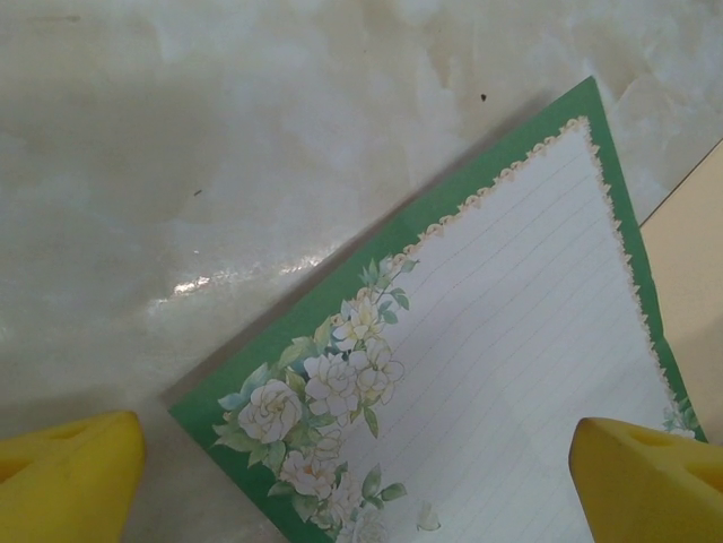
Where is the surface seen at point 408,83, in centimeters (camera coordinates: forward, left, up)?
(13.8, -1.7, 6.0)

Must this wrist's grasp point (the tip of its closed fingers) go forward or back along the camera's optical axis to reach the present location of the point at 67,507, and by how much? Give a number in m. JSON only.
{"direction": "back", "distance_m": 0.022}

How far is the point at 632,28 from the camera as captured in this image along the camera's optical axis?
0.632ft

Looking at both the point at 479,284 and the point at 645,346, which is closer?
the point at 479,284

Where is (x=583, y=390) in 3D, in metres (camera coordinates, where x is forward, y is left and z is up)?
(0.185, -0.096, -0.048)

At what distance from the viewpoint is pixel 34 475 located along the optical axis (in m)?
0.07

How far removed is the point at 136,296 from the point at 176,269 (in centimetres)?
1.1

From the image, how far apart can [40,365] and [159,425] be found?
0.097 ft

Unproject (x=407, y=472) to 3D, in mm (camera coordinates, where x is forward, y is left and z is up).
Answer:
(143, -17, -64)

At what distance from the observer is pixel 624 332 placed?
0.20m

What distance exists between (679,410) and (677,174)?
0.382 ft

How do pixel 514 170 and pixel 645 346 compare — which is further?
pixel 645 346

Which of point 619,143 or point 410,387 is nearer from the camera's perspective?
point 410,387

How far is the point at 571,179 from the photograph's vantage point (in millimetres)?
167

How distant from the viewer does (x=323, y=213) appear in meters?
0.13

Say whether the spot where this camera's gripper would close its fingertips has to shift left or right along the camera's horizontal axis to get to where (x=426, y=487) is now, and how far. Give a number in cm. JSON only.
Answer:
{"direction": "right", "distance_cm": 2.3}

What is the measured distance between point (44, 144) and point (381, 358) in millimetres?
101

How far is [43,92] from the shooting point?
94 millimetres

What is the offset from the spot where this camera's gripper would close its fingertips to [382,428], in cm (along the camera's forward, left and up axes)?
(4.4, -0.8, -1.3)

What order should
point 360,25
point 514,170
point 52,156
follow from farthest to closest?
point 514,170
point 360,25
point 52,156

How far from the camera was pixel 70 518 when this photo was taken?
0.07m

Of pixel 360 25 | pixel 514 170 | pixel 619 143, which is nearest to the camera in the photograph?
pixel 360 25

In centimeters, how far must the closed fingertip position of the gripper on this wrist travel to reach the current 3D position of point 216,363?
4.3

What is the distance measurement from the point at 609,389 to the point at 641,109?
0.414ft

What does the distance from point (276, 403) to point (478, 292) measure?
0.08 meters

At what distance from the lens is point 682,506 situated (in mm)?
64

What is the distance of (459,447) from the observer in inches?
6.04
